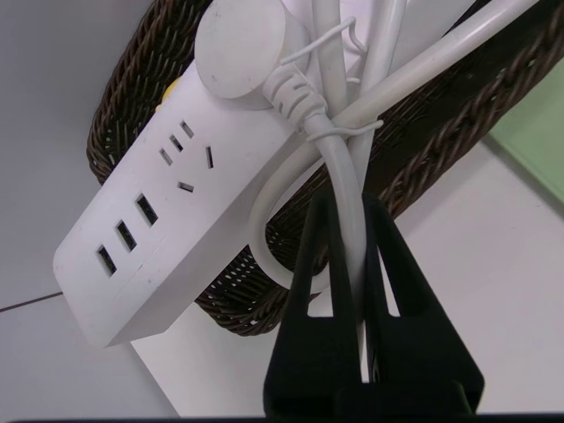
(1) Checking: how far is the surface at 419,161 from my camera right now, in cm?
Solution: 17.8 cm from the camera.
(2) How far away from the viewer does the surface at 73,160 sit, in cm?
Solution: I'd say 31.8 cm.
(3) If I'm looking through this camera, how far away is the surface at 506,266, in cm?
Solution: The surface at 506,266 sits about 24.9 cm away.
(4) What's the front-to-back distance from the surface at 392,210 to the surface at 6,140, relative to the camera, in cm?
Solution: 8.3 cm.
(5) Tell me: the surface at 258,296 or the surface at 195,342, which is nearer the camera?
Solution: The surface at 258,296.
